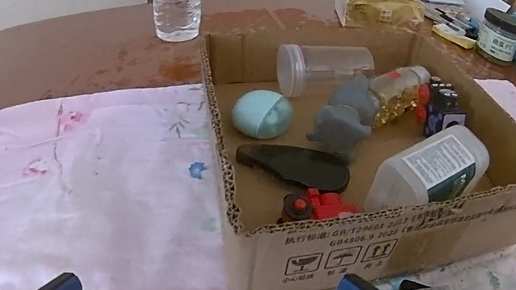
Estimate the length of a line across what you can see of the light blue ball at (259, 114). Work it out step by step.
True span: about 5.3 cm
Edges: (231, 114), (292, 114)
Span in pixels = 292 - 231 = 61 px
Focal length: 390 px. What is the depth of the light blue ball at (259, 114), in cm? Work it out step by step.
Depth = focal length * true span / span in pixels = 390 * 5.3 / 61 = 33.9 cm
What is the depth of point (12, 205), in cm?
29.6
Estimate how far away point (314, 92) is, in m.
0.386
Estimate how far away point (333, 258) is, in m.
0.209
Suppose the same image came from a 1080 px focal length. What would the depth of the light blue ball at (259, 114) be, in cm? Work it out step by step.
Depth = focal length * true span / span in pixels = 1080 * 5.3 / 61 = 93.8 cm
